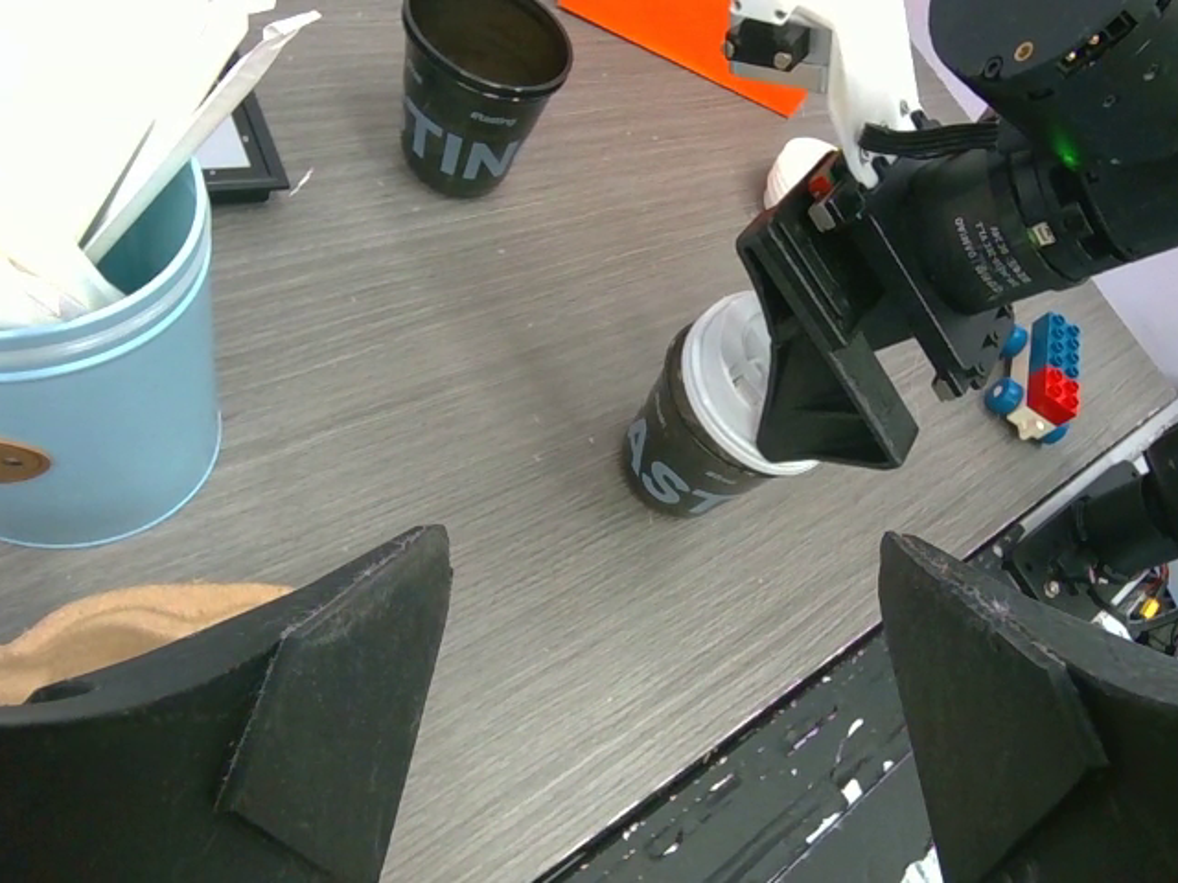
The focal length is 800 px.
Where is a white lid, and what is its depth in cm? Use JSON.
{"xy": [726, 354], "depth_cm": 35.8}
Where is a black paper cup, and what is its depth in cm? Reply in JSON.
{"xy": [694, 464], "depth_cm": 38.1}
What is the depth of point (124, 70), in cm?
22.4
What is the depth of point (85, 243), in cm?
26.4
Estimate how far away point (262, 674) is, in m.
0.081
